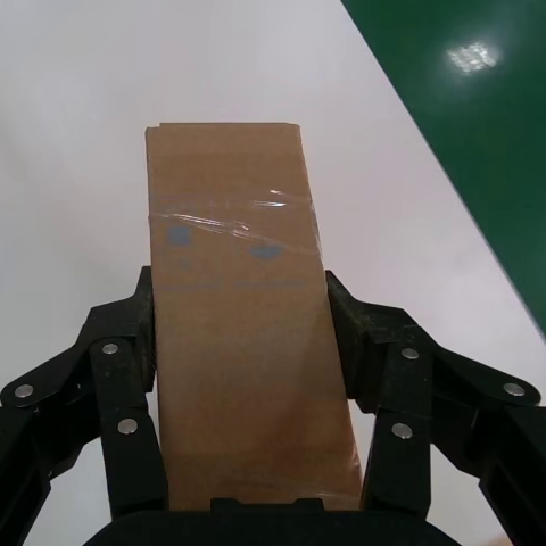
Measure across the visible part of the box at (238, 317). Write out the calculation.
Physical size ≈ 4.9 cm
Opposite edges: (156, 321), (330, 313)
Size in pixels = sqrt((330 - 156)^2 + (321 - 313)^2) = 174 px
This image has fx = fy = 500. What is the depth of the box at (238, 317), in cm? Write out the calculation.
Depth = focal length * physical size / size in pixels = 500 * 4.9 / 174 = 14.1 cm
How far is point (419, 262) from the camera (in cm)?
39.7
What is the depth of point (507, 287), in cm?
39.1
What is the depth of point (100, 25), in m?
0.479
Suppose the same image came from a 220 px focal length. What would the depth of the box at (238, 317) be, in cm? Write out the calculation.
Depth = focal length * physical size / size in pixels = 220 * 4.9 / 174 = 6.2 cm
